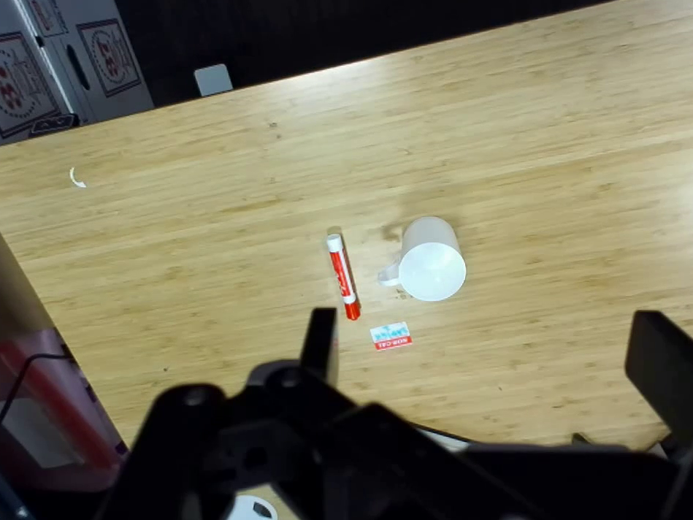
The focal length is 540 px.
- Could you tell me how far apart pixel (92, 279) and pixel (23, 88) really are? (Unit: cm)
- about 43 cm
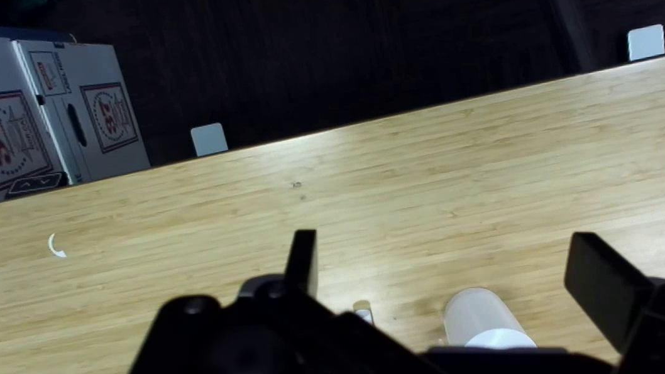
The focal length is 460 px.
- Could you tell me how far apart pixel (257, 290) and pixel (334, 303) really are? (Unit: cm)
- about 37 cm
